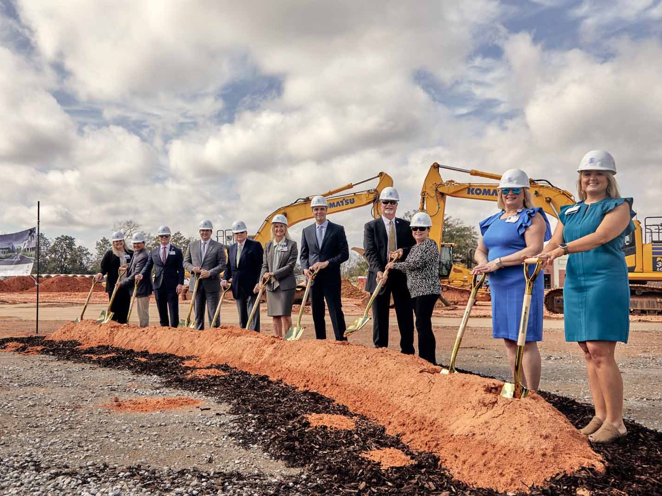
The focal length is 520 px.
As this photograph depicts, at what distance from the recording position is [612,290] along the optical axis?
327 centimetres

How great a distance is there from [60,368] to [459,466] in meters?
5.63

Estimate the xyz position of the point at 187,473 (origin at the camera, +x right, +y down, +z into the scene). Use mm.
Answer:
(-845, 1328, 3062)

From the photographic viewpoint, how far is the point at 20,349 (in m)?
8.45

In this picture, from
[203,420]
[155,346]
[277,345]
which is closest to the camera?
[203,420]

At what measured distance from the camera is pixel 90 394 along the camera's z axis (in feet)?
17.1

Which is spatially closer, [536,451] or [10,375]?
[536,451]

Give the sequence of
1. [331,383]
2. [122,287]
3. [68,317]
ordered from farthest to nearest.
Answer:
[68,317] > [122,287] > [331,383]

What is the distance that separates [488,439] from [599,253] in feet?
4.45

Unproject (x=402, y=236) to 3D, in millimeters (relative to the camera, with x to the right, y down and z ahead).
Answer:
(828, -138, 6063)

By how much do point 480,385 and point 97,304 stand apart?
22.4m

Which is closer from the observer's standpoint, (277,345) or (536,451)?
(536,451)

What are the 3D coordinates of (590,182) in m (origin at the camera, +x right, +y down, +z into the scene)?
(1.69, -0.43, 3.39)

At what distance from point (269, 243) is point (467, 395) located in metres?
4.64

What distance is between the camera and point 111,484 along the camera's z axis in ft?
9.56

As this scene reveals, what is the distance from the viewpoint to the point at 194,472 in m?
3.09

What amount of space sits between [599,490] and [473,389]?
45.0 inches

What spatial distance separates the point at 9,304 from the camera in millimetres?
23946

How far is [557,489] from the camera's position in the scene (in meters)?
2.62

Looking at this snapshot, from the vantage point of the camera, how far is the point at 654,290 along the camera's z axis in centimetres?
1556

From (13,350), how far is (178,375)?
4076 millimetres

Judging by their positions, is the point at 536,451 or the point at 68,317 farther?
the point at 68,317

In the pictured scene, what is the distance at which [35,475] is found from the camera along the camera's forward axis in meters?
3.02
